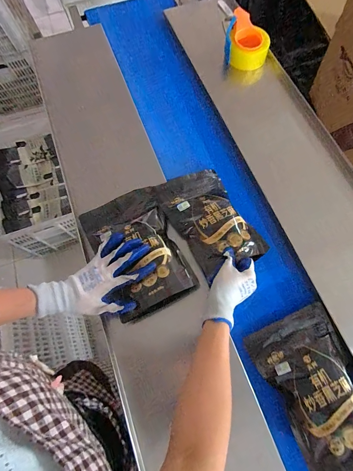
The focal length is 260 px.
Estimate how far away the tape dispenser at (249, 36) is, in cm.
77.8
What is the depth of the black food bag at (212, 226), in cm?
58.7
